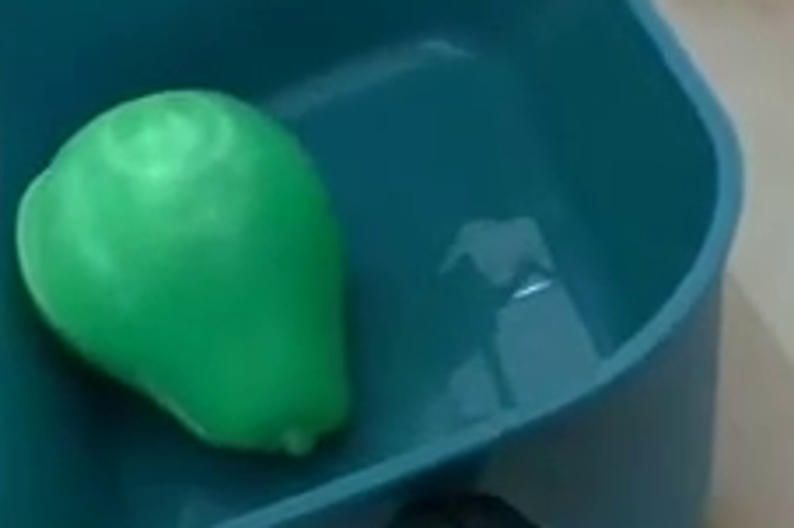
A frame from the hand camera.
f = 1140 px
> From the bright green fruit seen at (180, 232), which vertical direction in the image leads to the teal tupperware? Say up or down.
up
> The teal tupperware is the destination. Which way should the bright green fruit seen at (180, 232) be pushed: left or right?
right
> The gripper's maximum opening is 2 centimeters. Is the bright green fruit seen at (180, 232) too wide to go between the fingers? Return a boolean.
true
